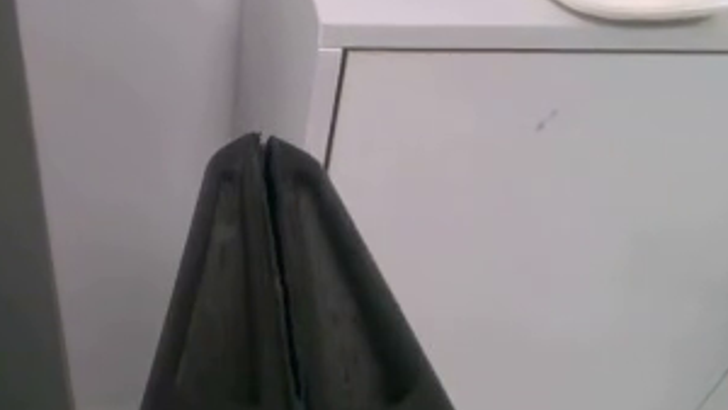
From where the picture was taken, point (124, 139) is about 68.4 cm away.
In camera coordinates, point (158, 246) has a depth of 77.3 cm.
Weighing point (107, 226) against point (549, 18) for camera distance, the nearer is point (549, 18).
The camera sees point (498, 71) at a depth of 37.4 cm.
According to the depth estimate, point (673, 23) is 38.4 cm from the camera.
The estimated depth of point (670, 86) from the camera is 39.8 cm.
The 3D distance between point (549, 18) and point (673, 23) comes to 5.8 cm.
